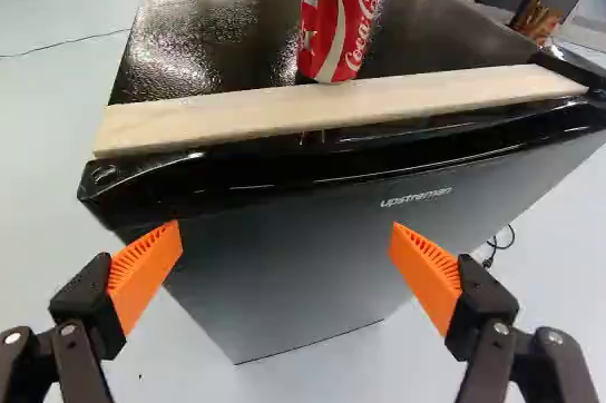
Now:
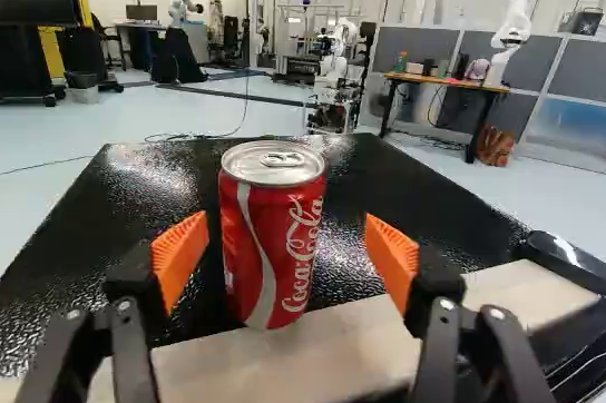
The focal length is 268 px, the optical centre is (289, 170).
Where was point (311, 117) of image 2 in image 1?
out of view
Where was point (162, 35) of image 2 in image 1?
out of view
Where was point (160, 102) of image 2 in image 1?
out of view
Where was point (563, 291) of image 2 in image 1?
[556, 81]
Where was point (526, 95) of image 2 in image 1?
out of view
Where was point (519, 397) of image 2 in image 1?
on the gripper
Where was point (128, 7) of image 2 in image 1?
out of view
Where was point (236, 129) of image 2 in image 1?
hidden
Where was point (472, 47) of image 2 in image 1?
out of view
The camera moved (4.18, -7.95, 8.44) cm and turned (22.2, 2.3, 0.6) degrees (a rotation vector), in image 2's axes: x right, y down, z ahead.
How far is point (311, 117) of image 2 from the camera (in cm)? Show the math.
Same point in image 1: out of view, so can't triangulate
Estimated depth ≈ 308.5 cm
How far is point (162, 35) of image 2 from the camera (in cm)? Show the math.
Same point in image 1: out of view, so can't triangulate
Estimated depth ≈ 588.0 cm
